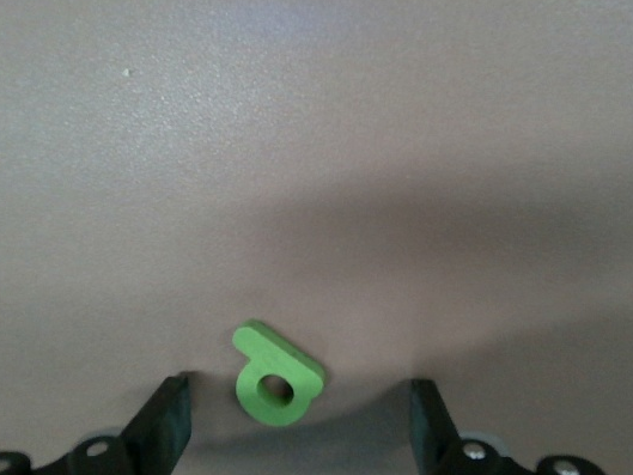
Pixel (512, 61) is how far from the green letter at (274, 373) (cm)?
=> Best guess: 12.0 centimetres.
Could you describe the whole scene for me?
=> A plain greyish-beige surface fills most of the view, with soft shadows on the right and along the bottom. A bright green piece with a round hole lies near the bottom, between two black gripper fingers that reach in from the lower corners. The rest of the surface looks almost empty, apart from a tiny pale speck near the upper left.
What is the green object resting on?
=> It is resting on a plain, light greyish-beige surface.
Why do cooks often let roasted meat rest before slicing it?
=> Resting helps the meat hold on to more of its juices when it is cut.
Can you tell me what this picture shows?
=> It shows a small green piece with a round hole in it, shaped like a letter b or a number 6, lying on a plain surface near two black gripper fingers.
